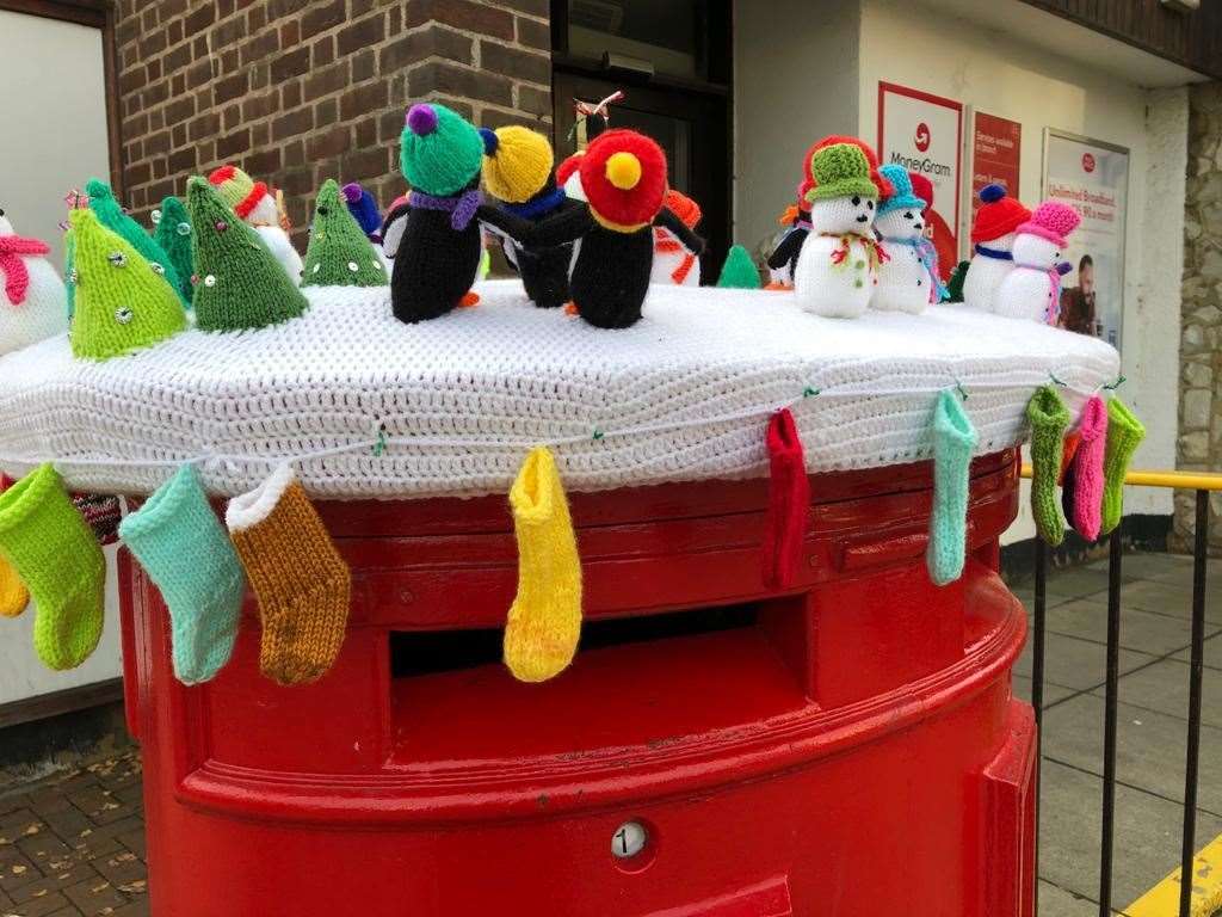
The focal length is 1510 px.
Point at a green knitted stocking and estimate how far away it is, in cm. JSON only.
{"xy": [1048, 461], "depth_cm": 101.0}
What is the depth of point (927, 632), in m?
1.06
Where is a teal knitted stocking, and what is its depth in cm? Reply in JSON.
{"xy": [190, 572], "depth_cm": 83.2}
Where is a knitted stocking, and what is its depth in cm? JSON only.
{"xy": [544, 573], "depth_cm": 81.5}
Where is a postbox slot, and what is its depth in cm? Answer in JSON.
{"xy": [599, 683], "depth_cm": 102.8}
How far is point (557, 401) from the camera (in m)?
0.84
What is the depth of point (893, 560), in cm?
101.4
